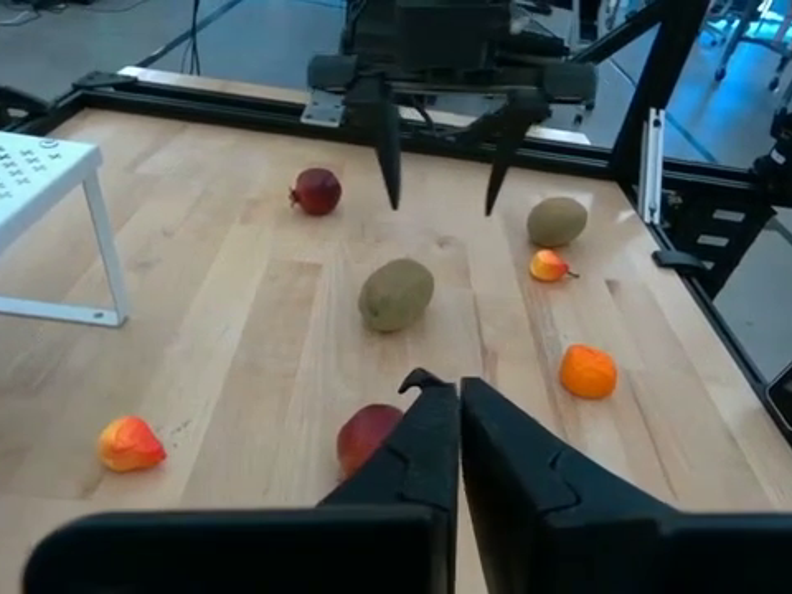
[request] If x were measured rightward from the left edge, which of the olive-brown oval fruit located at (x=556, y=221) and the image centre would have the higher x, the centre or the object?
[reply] the object
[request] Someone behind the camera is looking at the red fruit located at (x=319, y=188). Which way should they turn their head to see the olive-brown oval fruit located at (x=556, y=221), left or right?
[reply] right
